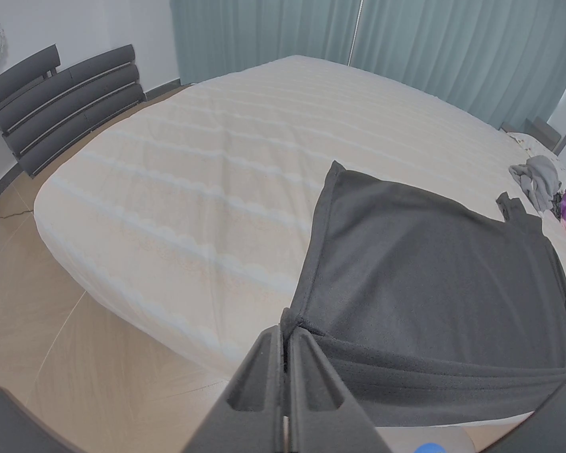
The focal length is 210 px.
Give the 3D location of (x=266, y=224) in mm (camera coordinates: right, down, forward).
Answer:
(-19, -2, 235)

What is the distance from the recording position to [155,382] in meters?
0.424

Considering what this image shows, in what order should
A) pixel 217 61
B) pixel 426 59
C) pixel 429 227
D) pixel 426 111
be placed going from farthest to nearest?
pixel 217 61
pixel 426 59
pixel 426 111
pixel 429 227

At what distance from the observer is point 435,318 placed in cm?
17.0

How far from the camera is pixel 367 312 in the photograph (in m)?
0.175

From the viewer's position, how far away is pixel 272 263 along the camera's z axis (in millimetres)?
207

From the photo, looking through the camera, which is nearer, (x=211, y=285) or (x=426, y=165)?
(x=211, y=285)

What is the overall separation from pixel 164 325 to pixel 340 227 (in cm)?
21.5

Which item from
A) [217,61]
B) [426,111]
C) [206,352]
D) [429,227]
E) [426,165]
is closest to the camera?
[206,352]

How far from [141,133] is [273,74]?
1.829ft

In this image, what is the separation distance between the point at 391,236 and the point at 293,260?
125mm

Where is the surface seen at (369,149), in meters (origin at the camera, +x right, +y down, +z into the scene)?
(0.166, -0.149, 0.367)

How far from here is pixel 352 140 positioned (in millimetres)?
381

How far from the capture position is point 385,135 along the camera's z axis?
16.41 inches

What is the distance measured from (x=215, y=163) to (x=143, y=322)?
233mm

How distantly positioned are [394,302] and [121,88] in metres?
2.171

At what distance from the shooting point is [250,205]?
0.250 m

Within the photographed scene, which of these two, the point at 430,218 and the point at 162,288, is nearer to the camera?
the point at 162,288

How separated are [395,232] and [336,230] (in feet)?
0.261

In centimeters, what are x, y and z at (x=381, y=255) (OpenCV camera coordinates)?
(10.9, 3.2, 21.4)

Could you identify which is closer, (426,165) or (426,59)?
(426,165)

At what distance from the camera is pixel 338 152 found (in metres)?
0.345

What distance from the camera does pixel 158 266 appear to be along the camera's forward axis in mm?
191
